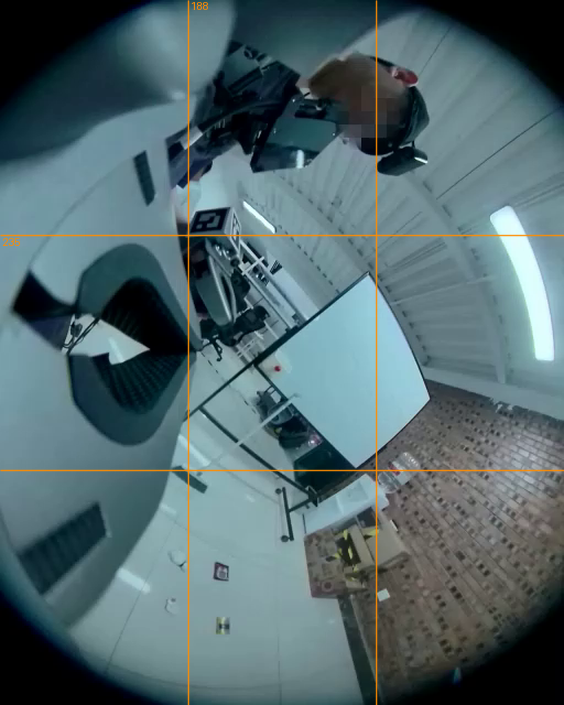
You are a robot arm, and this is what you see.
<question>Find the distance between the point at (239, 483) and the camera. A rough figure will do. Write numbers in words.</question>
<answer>One hundred thirteen centimetres.</answer>
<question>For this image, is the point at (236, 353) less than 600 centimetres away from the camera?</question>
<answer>Yes.</answer>
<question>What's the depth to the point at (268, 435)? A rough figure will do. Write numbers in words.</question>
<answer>Two hundred twenty-six centimetres.</answer>
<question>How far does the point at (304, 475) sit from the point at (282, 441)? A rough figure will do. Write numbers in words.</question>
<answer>Sixty-four centimetres.</answer>
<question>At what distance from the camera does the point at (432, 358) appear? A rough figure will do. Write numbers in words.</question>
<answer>Two hundred forty-three centimetres.</answer>
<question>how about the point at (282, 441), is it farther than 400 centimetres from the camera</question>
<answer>No.</answer>
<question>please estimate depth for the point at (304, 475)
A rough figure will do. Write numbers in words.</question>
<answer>One hundred eighty-four centimetres.</answer>
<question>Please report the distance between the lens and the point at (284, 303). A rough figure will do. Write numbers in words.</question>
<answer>Three hundred thirty-seven centimetres.</answer>
